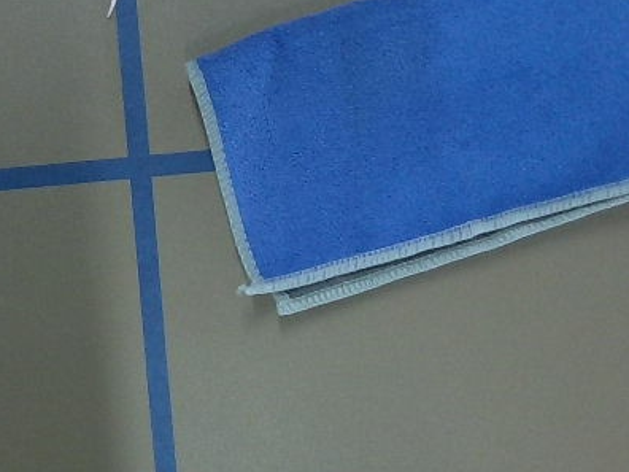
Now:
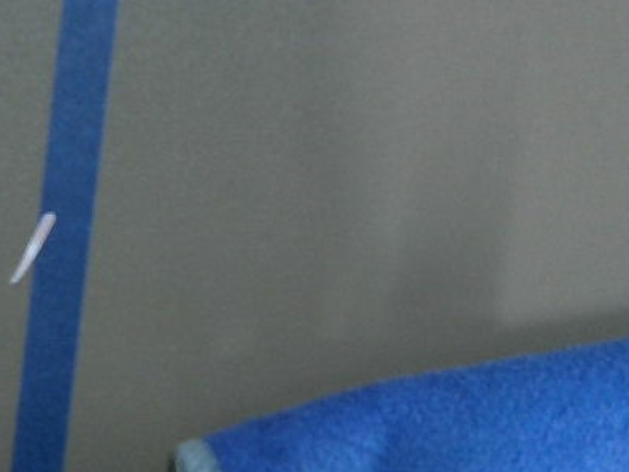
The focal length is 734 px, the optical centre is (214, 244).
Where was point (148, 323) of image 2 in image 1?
[168, 24]
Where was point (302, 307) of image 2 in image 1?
[237, 4]
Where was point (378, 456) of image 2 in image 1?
[274, 52]
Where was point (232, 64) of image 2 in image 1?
out of view
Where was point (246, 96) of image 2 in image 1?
out of view
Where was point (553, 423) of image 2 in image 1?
[360, 23]
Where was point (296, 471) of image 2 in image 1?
[235, 62]
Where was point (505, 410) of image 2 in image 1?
[334, 21]
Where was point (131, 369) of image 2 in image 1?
[164, 46]
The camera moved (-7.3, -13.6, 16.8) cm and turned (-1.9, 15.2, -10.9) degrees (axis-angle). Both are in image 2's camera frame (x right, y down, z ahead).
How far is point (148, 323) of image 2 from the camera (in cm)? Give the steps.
In image 1: (168, 24)
Lens distortion: small
Corrected for the turn = (168, 24) rotated by (1.9, -15.2, 10.9) degrees = (13, -38)
Disparity in y = -38 - 323 = -361 px
Pixels from centre = -38 - 244 = -282 px
Depth = (focal length * move down - pixels from centre * move ahead) / disparity = (734 * (-13.6) - (-282) * 16.8) / (-361) = (-9982.4 - (-4737.6)) / (-361) = -5244.8 / (-361) = 14.5 cm
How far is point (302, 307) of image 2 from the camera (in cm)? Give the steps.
In image 1: (237, 4)
Lens distortion: small
Corrected for the turn = (237, 4) rotated by (1.9, -15.2, 10.9) degrees = (89, -38)
Disparity in y = -38 - 307 = -345 px
Pixels from centre = -38 - 244 = -282 px
Depth = (focal length * move down - pixels from centre * move ahead) / disparity = (734 * (-13.6) - (-282) * 16.8) / (-345) = (-9982.4 - (-4737.6)) / (-345) = -5244.8 / (-345) = 15.2 cm
